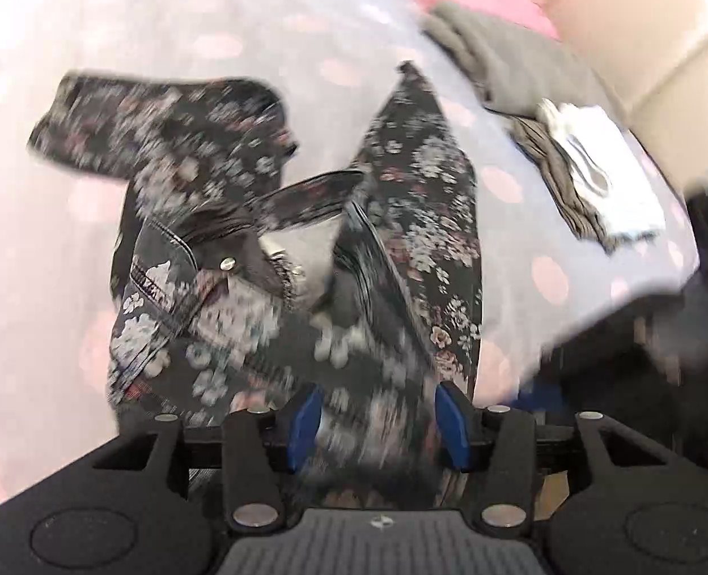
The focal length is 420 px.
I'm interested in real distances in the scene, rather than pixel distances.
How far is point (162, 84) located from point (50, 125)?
0.430 ft

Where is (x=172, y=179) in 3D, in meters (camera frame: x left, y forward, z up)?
(0.153, 0.324, 0.090)

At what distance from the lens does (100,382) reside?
25.5cm

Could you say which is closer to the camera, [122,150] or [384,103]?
[122,150]

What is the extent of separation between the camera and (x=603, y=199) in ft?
1.776

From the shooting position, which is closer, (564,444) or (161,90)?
(564,444)

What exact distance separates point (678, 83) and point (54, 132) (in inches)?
50.38

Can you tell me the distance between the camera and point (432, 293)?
0.392 meters

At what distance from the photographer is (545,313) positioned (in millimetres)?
445

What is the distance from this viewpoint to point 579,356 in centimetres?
20.7

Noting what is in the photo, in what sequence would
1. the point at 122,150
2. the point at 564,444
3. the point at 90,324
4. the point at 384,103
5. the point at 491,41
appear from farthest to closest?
the point at 491,41
the point at 384,103
the point at 122,150
the point at 90,324
the point at 564,444

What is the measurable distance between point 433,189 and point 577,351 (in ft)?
0.960

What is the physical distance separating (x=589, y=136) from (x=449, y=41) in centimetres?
29.2

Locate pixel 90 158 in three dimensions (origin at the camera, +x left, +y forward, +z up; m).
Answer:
(0.239, 0.316, 0.116)

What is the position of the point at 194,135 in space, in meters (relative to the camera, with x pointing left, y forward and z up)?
(0.146, 0.348, 0.137)

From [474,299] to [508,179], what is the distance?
218 mm

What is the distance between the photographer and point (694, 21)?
0.645 metres

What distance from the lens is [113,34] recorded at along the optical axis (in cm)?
40.5

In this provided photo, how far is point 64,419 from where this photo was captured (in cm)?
23.1

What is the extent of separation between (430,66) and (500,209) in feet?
0.956

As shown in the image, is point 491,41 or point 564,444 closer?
point 564,444

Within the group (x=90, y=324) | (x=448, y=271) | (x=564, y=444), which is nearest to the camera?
(x=564, y=444)

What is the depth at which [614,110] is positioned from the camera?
809 millimetres
